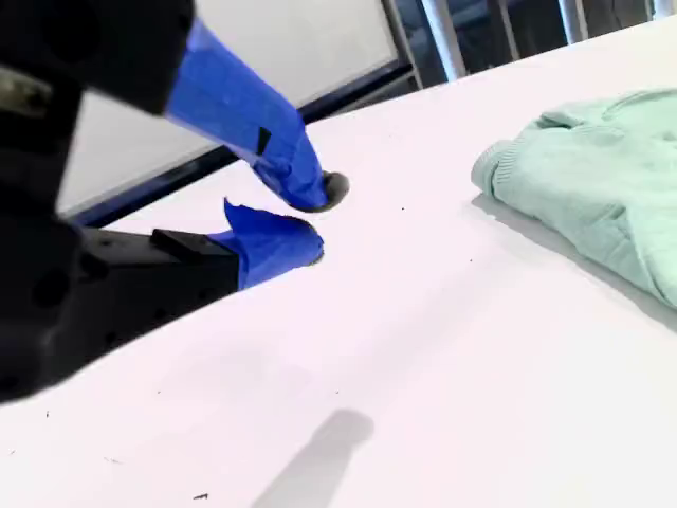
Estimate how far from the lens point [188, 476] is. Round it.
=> Point [188, 476] sits about 13 centimetres away.
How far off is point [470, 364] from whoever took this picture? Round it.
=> Depth: 13 centimetres.
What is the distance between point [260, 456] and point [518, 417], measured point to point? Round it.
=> That's roughly 7 centimetres.
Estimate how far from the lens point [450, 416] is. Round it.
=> 11 centimetres from the camera.
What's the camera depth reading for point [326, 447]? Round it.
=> The depth is 12 centimetres.
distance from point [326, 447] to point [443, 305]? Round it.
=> Estimated: 6 centimetres.
